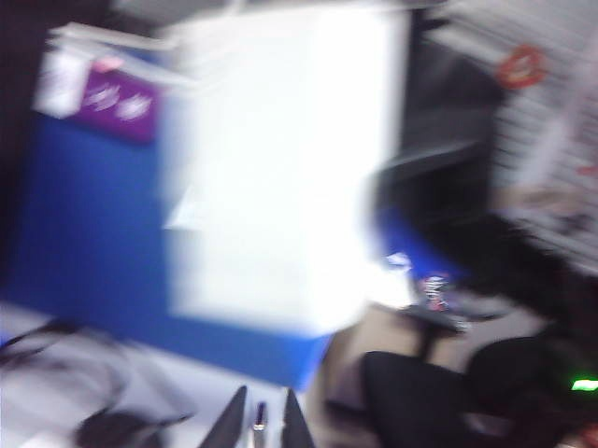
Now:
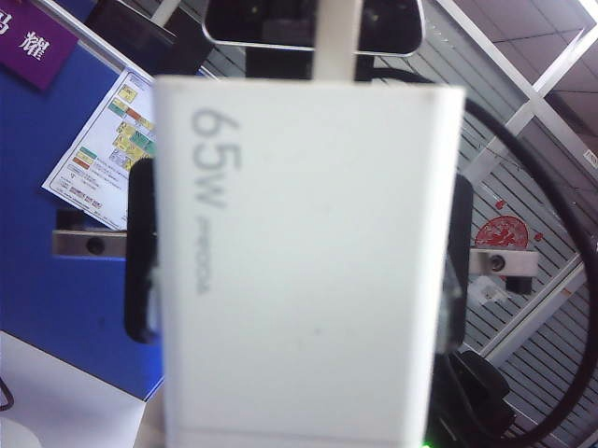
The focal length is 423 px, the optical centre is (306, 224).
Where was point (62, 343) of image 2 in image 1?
[217, 347]
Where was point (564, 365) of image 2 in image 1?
out of view
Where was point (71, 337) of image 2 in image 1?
[224, 340]
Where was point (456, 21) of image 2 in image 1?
out of view
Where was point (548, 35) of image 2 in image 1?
out of view
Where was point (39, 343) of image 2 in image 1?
[200, 351]
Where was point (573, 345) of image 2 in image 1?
out of view
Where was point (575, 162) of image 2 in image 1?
out of view
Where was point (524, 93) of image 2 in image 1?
out of view
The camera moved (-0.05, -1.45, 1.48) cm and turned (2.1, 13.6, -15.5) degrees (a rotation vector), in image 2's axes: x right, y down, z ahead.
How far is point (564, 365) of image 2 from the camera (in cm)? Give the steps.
Match in image 1: out of view, so can't triangulate
Depth ≈ 203.1 cm
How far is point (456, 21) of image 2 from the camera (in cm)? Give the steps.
Match in image 1: out of view, so can't triangulate
Depth ≈ 160.5 cm
